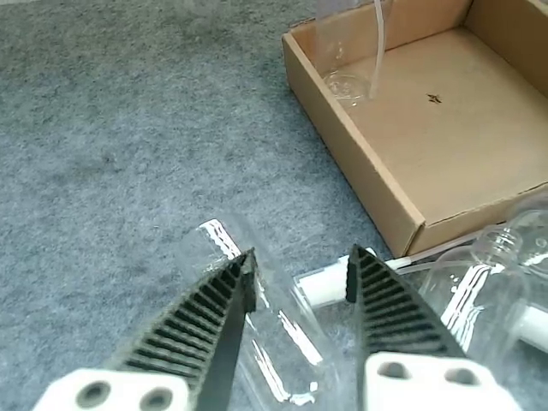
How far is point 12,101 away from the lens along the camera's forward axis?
28.4 centimetres

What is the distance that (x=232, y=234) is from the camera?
21.9 cm

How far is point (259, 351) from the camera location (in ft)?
0.61

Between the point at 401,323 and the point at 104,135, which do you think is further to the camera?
the point at 104,135

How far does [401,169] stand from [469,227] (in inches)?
2.29

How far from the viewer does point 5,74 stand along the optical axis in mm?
301

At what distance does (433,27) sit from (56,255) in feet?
0.99

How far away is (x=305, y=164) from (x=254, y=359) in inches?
4.62

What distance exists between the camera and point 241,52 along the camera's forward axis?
0.984ft

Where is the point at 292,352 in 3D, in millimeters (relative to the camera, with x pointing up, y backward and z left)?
(-70, -185, -9)

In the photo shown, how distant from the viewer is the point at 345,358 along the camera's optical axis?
0.600 feet

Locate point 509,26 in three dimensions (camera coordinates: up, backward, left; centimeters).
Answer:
(12.2, -26.3, -16.0)

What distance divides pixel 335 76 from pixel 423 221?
0.15 meters

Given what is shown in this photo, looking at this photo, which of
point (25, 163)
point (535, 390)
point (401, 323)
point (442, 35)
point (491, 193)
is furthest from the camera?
point (442, 35)

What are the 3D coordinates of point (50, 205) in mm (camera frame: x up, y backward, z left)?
(0, -235, 136)

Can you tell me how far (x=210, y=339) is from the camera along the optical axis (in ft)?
0.31

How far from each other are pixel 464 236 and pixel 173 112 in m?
0.20

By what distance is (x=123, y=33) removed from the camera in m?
0.32

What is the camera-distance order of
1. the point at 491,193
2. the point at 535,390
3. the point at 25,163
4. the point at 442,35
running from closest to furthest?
1. the point at 535,390
2. the point at 491,193
3. the point at 25,163
4. the point at 442,35

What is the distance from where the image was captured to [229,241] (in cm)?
21.7

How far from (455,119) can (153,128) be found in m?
0.20

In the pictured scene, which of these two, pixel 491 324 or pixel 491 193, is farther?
pixel 491 193

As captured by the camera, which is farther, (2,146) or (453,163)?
(2,146)
